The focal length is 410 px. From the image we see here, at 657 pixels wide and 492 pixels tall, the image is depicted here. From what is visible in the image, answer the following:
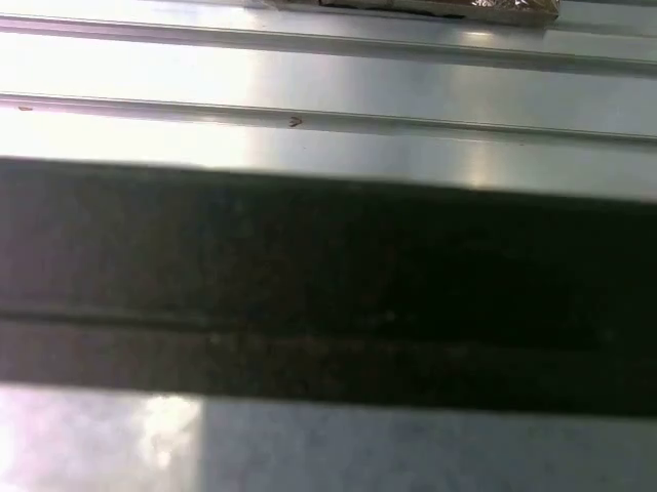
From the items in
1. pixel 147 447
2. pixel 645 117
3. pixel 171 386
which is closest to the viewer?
pixel 147 447

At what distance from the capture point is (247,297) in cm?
18.8

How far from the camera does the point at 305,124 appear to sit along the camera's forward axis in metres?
0.21

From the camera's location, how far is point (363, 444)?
16.9cm

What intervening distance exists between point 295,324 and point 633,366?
0.545ft

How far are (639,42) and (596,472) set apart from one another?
21.3 cm

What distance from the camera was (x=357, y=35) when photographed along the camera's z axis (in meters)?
0.21

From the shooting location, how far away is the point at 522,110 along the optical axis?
0.21 metres

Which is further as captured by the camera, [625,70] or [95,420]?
[625,70]

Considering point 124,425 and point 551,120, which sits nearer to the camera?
point 124,425

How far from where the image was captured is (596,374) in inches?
7.71

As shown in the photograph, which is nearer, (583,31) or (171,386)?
(171,386)

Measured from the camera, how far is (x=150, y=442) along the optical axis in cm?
16.4

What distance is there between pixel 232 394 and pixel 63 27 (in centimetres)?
19.9

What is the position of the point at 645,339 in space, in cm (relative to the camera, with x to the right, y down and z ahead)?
(15.4, 4.3, 19.4)

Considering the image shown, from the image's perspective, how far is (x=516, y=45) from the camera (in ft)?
0.68

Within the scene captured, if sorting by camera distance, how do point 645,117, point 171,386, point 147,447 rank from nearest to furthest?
point 147,447, point 171,386, point 645,117

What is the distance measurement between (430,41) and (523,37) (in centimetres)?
4.9

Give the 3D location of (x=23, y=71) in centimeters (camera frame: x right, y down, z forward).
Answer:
(-14.9, -8.9, 19.8)

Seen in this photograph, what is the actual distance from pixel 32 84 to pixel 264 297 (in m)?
0.16

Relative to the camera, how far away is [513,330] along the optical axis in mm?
195

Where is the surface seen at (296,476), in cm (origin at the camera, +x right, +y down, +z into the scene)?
(-1.2, 8.9, 16.0)

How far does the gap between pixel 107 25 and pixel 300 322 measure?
6.96 inches
